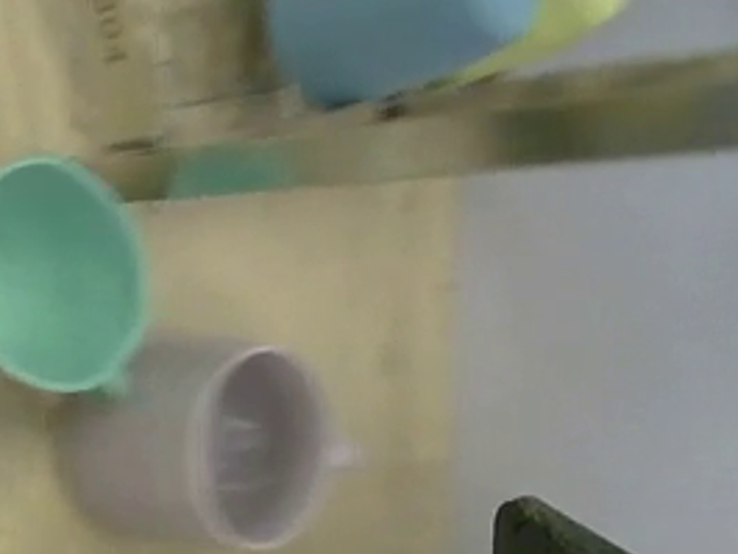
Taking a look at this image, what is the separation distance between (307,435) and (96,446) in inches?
3.96

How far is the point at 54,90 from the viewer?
0.49 m

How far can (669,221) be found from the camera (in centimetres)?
67.6

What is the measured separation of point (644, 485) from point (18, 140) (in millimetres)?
420

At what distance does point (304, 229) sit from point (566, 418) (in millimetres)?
213

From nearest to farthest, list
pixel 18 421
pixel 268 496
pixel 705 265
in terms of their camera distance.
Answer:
pixel 18 421 < pixel 268 496 < pixel 705 265

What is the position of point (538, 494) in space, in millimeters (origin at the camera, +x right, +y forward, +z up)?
(108, 711, -140)

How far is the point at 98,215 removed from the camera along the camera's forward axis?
44.2 centimetres

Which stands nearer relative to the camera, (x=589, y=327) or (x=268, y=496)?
(x=268, y=496)

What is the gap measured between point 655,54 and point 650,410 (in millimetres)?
210

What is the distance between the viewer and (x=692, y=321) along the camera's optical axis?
2.181ft

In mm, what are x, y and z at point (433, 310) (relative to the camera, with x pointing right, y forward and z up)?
(40, 724, -23)

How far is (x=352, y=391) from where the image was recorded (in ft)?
2.16

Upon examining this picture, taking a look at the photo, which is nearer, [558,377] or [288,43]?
[288,43]

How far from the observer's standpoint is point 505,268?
2.411 ft

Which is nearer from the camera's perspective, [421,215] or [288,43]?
[288,43]

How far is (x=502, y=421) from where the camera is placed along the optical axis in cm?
72.9

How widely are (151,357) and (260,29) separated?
0.693 ft

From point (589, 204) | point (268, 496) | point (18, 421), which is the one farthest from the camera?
point (589, 204)

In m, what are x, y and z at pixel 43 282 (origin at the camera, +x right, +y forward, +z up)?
(-0.140, 0.461, -0.002)

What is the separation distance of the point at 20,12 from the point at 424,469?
1.275 ft

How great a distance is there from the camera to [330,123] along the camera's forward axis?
1.320 ft

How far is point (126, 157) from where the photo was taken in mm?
453
